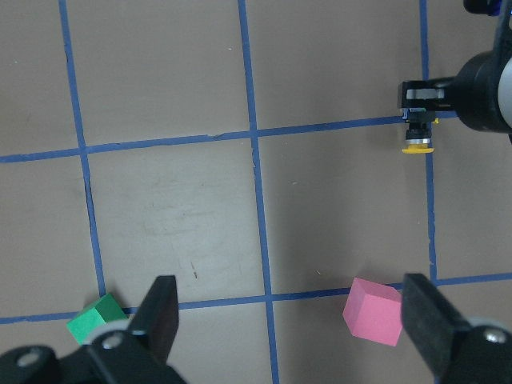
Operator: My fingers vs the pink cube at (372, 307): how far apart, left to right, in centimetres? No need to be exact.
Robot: Right 12 cm.
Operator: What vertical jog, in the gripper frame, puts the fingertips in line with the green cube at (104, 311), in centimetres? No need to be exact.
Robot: Down 19 cm.
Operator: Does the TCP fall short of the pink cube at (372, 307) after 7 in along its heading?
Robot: Yes.
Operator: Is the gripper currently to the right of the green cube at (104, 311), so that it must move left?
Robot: Yes.
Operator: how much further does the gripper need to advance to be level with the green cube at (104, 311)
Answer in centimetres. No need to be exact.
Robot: Approx. 31 cm.
